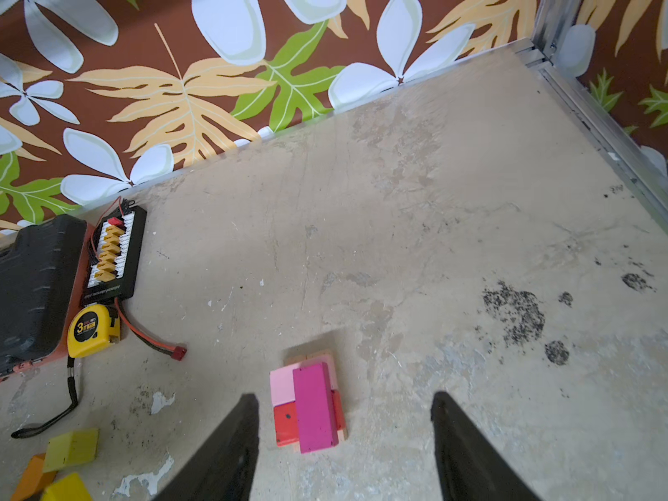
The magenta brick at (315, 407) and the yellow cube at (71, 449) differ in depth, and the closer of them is the magenta brick.
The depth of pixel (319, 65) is 413 millimeters.
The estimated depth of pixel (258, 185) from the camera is 421 millimeters.
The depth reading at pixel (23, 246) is 411 millimeters.
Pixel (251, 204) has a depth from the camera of 409 millimeters.
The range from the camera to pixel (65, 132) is 432 millimeters.
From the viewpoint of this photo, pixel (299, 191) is 395 millimeters away.
